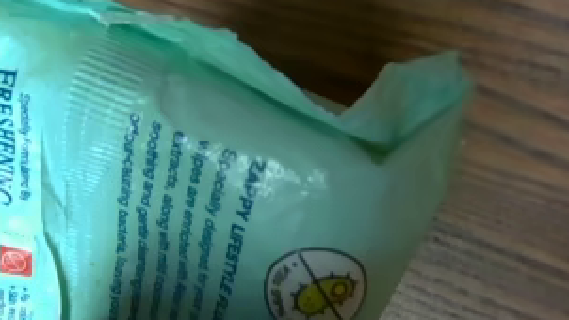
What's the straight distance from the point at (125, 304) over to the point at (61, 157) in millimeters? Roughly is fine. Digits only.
23

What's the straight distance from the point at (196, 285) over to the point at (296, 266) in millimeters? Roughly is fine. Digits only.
14

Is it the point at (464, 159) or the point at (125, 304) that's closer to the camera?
point at (125, 304)

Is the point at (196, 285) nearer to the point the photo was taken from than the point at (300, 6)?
Yes.

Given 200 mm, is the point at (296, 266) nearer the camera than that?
Yes.

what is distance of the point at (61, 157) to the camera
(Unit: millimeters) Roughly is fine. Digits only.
79

